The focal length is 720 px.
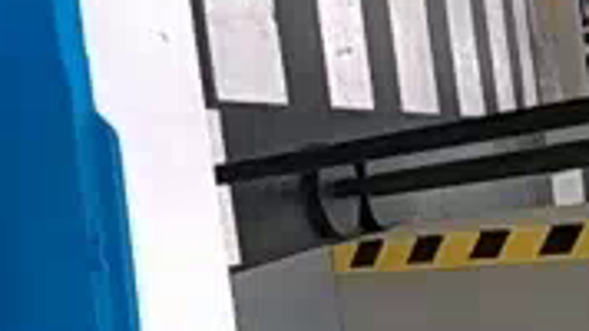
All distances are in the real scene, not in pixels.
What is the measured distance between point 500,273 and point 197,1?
1.143 metres

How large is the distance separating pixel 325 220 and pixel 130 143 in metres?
1.957

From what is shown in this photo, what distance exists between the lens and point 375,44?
9.850 feet

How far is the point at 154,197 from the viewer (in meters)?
0.398

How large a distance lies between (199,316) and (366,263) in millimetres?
1952

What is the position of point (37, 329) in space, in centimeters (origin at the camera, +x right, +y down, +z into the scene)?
(-9.7, 6.2, 25.7)

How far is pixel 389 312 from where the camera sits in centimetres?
229.5

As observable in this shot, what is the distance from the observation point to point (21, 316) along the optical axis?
259 millimetres

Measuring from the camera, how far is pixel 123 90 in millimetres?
391

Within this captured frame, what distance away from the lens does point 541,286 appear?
2.095m

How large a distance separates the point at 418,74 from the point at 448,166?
1.041 meters

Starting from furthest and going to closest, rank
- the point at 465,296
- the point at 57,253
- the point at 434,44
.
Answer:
1. the point at 434,44
2. the point at 465,296
3. the point at 57,253

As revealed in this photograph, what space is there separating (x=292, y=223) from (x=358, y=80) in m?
0.831

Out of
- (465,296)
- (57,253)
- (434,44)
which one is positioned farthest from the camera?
(434,44)

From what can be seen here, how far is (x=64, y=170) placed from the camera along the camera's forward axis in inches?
10.12

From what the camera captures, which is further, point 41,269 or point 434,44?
point 434,44

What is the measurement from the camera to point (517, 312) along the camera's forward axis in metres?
2.125

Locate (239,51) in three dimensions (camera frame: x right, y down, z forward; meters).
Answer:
(-0.158, -0.314, 2.036)

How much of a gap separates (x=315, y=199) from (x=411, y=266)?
356 mm

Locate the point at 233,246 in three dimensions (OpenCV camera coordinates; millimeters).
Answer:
(-162, 211, 1853)

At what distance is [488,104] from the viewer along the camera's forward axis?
4.591 m

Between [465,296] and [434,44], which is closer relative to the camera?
[465,296]
